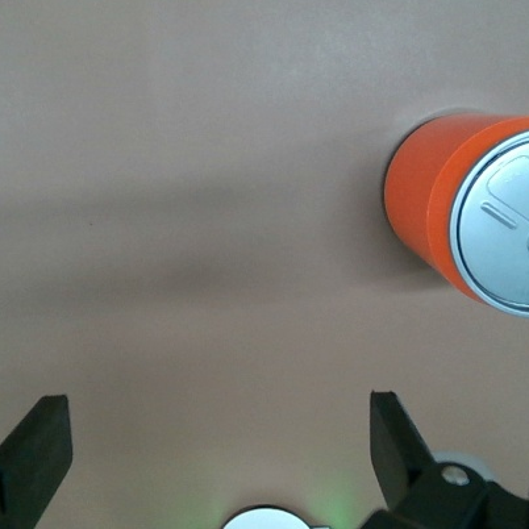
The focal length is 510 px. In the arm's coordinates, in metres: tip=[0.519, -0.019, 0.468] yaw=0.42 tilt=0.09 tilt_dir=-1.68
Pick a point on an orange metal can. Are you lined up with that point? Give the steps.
Orange metal can: at (515, 217)
Spot straight below the gripper: (258, 191)
Error right in the image ≈ 0.219 m
Error up in the image ≈ 0.005 m (measured in the arm's xy plane; from this camera angle, the point appears below the landing spot)
Image right, in the arm's axes = (cos(yaw), sin(yaw)) = (cos(0.42), sin(0.42)) = (0.913, 0.408)
Image up, in the arm's axes = (-sin(yaw), cos(yaw)) = (-0.408, 0.913)
Move = error right · image right + error up · image up = 0.219 · (0.913, 0.408) + 0.005 · (-0.408, 0.913) = (0.198, 0.094) m
Target = tip + move = (0.519, -0.019) + (0.198, 0.094) = (0.717, 0.075) m
Distance to move = √(0.198² + 0.094²) = 0.219 m
Lined up (within 0.02 m)? 0.219 ≥ 0.02, so no
